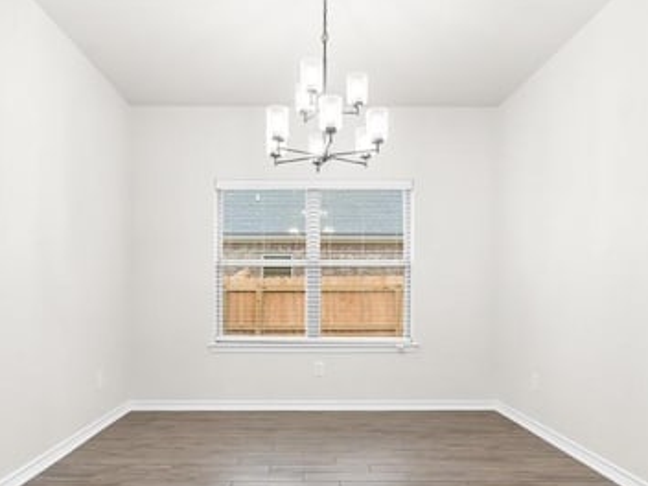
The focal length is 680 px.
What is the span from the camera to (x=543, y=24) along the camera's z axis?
4268mm

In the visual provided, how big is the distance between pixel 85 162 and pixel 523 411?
3.62m

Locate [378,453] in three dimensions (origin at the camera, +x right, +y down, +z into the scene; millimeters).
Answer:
(335, 1304, 4139)

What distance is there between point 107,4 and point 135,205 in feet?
7.17

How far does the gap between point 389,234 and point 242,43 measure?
88.1 inches

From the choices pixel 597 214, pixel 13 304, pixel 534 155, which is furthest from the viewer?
pixel 534 155

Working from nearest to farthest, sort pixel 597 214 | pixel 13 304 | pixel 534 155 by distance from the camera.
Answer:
pixel 13 304 < pixel 597 214 < pixel 534 155

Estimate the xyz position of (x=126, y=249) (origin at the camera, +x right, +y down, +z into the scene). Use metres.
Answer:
(-1.62, 0.06, 5.57)

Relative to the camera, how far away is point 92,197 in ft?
15.6

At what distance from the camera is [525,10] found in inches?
160

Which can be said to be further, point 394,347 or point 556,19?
point 394,347

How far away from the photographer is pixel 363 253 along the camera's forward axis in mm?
6034

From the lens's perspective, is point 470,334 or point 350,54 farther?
point 470,334

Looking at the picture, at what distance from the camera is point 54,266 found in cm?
401

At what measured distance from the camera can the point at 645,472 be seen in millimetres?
3296

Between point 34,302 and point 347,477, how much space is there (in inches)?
76.4

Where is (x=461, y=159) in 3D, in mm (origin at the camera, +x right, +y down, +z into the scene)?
(1174, -706, 5984)

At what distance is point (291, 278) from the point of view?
19.9 feet

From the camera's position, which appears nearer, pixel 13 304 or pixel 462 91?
pixel 13 304

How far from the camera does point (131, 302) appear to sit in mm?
5720

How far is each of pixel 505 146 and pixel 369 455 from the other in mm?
2963

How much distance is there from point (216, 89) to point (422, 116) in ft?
5.83

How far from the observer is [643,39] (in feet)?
11.7
